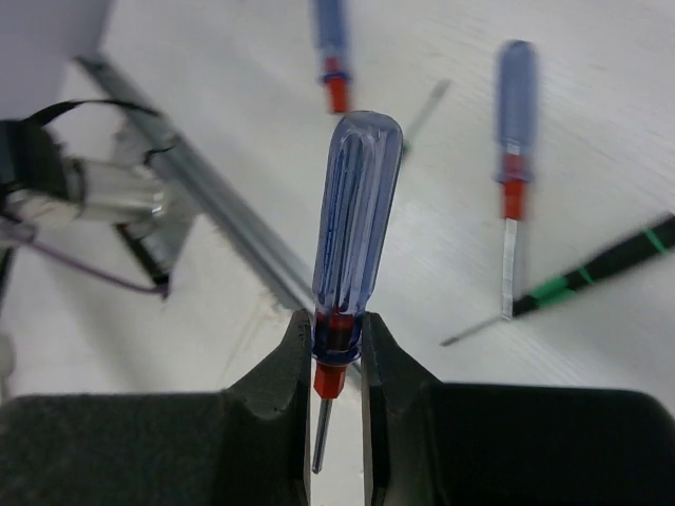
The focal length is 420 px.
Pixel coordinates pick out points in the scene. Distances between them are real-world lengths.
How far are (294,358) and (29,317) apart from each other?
31.63 inches

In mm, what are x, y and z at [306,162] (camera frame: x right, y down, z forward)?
(-31, -78, 348)

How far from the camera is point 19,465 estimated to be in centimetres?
3.1

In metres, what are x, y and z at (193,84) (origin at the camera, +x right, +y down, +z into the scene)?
(-0.160, -0.183, 0.442)

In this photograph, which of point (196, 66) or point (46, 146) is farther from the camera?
point (196, 66)

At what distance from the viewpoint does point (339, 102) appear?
316 mm

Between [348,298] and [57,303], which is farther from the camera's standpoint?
[57,303]

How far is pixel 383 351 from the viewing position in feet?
0.333

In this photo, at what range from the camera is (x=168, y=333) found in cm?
45.4

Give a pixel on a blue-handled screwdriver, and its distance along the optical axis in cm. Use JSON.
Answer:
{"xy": [357, 221], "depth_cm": 11.6}

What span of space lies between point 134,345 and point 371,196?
1.563ft

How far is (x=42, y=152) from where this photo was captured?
0.359 meters

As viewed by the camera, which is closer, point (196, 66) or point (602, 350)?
point (602, 350)

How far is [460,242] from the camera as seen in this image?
0.270 m

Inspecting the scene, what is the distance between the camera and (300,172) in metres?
0.352

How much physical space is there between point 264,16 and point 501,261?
30.7 cm

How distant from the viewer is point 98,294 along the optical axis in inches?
21.74

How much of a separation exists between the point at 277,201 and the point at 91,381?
40.8 cm
